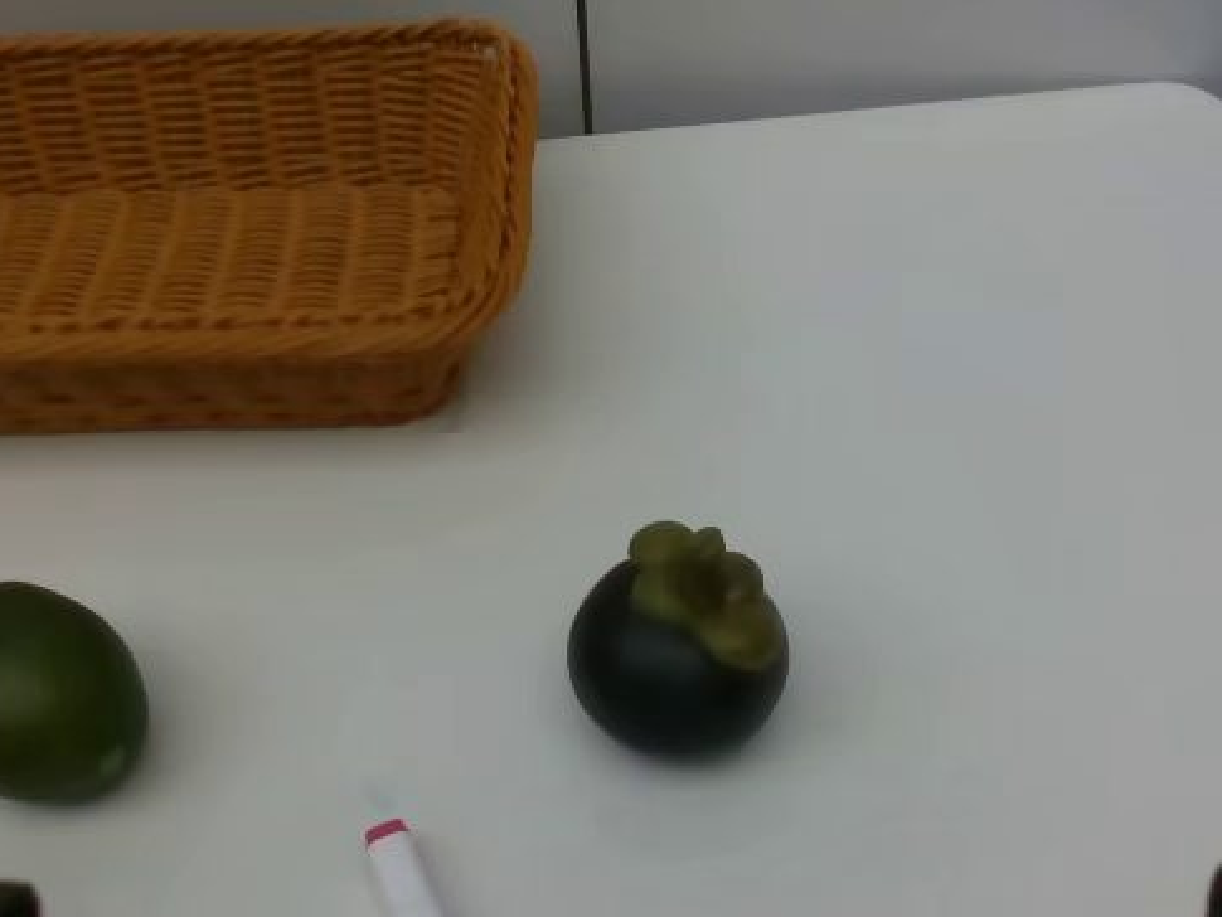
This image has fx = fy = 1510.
**Question:** Is the mangosteen at column 676, row 641 too wide for gripper fingers that max out at 4 in? Yes or no?
**Answer:** No.

**Question:** What horizontal direction, left or right, takes the mangosteen at column 676, row 641 to the lime at column 21, row 686 in this picture?
**Answer:** left

**Question:** To get to the mangosteen at column 676, row 641, does the tan-orange basket at column 139, row 227 need to travel up or down in the frame?
**Answer:** down

**Question:** With the camera as the reference point, is the lime at column 21, row 686 closer or farther than the tan-orange basket at column 139, row 227?
**Answer:** closer

**Question:** In the image, should the lime at column 21, row 686 move up or down to reach the tan-orange basket at column 139, row 227?
**Answer:** up

**Question:** Does the mangosteen at column 676, row 641 lie closer to the camera than the tan-orange basket at column 139, row 227, or farther from it?
**Answer:** closer

